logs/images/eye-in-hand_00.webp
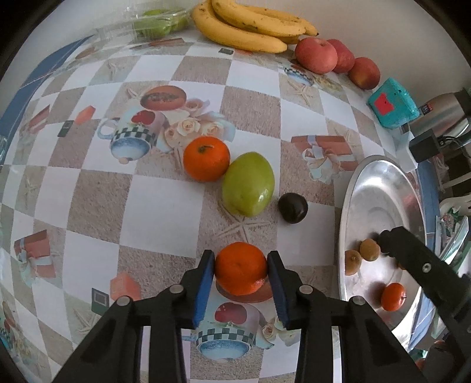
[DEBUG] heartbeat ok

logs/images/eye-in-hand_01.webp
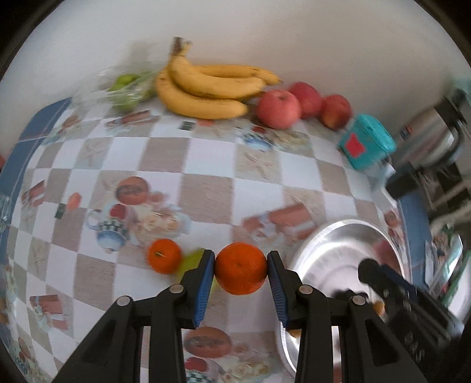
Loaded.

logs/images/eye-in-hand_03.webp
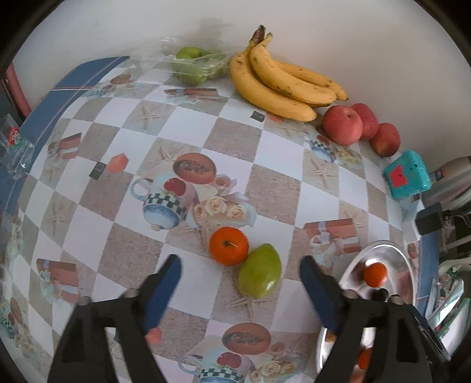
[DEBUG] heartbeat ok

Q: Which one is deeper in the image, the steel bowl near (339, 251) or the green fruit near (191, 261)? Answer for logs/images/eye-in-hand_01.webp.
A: steel bowl
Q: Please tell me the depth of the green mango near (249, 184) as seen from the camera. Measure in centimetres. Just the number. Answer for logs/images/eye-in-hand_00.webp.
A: 12.1
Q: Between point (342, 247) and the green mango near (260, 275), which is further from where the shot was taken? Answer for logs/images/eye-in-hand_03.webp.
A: point (342, 247)
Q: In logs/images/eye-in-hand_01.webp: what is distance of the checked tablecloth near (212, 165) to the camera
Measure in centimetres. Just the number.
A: 23.3
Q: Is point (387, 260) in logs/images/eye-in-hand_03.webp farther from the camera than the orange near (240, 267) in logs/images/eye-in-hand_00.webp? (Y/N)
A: Y
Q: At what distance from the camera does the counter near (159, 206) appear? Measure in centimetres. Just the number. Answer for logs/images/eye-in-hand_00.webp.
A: 13.8
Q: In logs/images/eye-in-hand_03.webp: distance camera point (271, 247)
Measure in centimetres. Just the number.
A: 17.0
